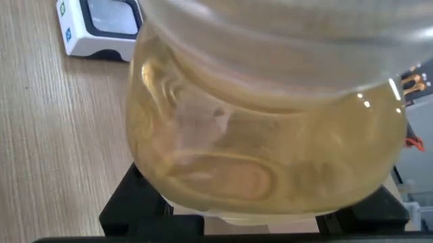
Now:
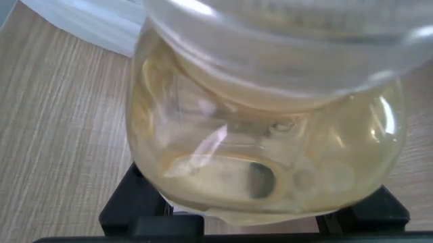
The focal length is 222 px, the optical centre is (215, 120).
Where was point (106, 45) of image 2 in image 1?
out of view
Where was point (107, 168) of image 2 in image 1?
[43, 39]
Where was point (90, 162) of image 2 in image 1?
[30, 34]
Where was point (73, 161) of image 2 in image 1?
[17, 33]
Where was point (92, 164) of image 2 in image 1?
[31, 36]
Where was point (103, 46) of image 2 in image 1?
out of view
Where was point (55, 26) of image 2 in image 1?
out of view
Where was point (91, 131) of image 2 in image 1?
[22, 15]
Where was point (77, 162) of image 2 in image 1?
[20, 33]
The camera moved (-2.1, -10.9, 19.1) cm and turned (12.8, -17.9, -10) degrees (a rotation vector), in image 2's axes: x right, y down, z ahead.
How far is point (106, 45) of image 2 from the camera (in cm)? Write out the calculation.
Match in image 1: out of view, so can't triangulate
Depth: about 23.3 cm
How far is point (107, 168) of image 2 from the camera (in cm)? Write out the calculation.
Match in image 1: (43, 39)
Lens distortion: small
Without the rotation = (43, 39) rotated by (-12.8, 17.9, 10) degrees = (150, 82)
Disparity in y = 82 - 168 = -86 px
Pixels from centre = 82 - 120 = -38 px
Depth = (focal length * move down - pixels from centre * move ahead) / disparity = (222 * (-10.9) - (-38) * 19.1) / (-86) = (-2419.8 - (-725.8)) / (-86) = -1694 / (-86) = 19.7 cm
